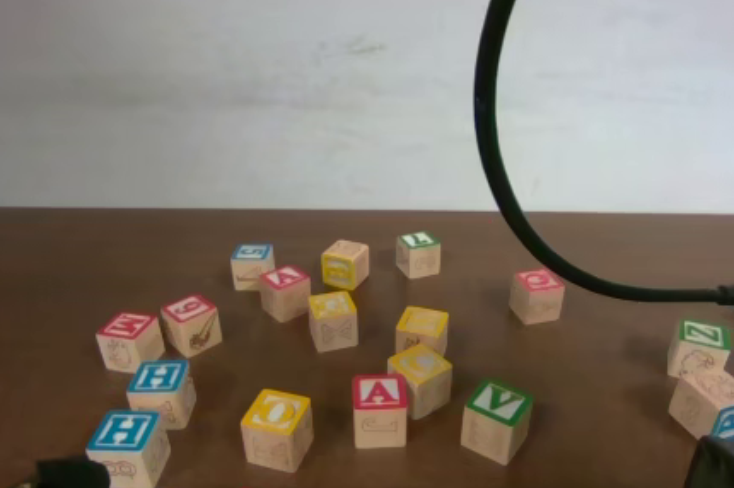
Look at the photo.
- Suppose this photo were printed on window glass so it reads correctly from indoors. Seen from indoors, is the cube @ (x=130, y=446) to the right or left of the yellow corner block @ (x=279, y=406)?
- left
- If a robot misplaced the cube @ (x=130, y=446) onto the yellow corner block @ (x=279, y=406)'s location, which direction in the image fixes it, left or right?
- left
